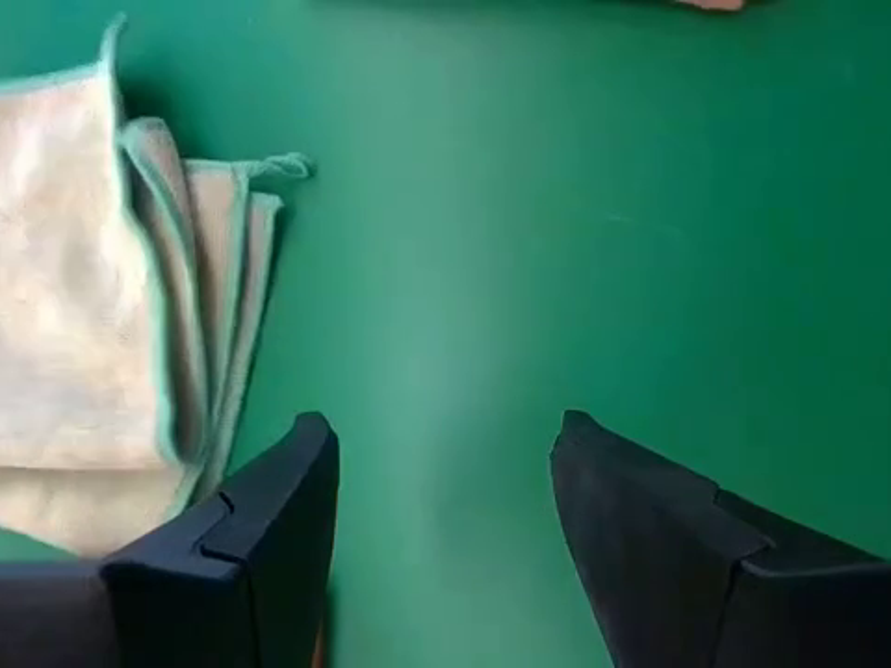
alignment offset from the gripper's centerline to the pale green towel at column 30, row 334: Left 17.2 cm / down 3.4 cm.
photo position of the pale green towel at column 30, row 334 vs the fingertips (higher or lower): Higher.
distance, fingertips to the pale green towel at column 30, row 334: 23.5 cm.
